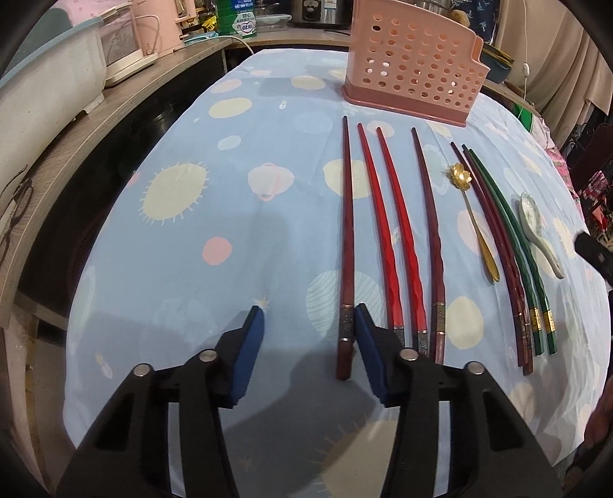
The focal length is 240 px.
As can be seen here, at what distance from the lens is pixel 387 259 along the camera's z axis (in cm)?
14.0

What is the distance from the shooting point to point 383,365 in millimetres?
72

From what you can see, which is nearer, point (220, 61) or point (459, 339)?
point (459, 339)

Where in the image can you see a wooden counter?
(77, 126)

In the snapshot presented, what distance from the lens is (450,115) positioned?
0.786 feet

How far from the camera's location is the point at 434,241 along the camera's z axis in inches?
5.80

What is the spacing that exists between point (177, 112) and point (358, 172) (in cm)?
56.6

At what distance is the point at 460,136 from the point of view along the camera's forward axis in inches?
9.11

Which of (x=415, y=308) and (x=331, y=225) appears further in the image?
(x=331, y=225)

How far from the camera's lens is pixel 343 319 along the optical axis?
0.400 ft

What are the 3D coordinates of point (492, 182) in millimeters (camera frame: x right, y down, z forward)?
(199, -71, 188)

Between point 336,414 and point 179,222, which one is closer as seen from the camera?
point 336,414

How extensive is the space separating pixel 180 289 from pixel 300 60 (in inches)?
17.27

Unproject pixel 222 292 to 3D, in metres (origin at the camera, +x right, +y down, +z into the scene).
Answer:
(-0.049, 0.025, 0.128)

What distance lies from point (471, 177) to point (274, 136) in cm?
19.9

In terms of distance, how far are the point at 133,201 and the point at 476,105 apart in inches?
23.00

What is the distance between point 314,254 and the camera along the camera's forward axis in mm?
142

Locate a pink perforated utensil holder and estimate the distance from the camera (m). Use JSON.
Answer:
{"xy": [414, 65], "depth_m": 0.186}

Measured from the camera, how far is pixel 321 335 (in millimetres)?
118

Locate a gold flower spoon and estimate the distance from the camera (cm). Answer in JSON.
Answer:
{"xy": [473, 218], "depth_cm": 16.4}
